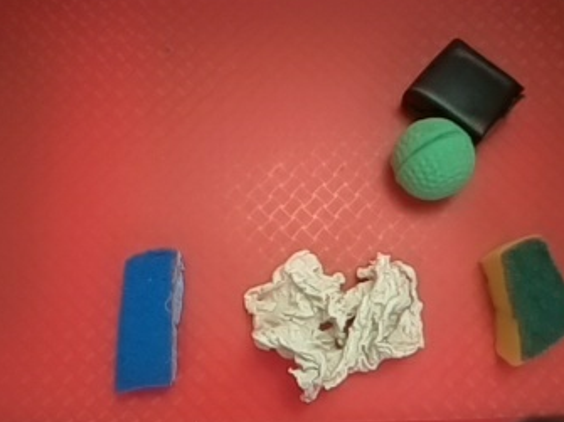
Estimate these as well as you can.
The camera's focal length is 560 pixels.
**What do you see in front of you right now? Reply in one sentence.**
I see a red textured surface with a blue sponge, crumpled whitish paper, a yellow and green sponge, a green ball and a black wallet-like item on it.

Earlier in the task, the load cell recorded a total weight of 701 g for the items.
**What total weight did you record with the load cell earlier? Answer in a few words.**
701 g

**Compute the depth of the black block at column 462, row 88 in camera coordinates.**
About 0.297 m from the camera.

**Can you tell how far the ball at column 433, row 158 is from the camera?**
0.276 m or so.

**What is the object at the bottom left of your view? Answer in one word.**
Sponge

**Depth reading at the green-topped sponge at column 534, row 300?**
Around 0.266 m.

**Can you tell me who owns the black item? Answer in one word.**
Unknown

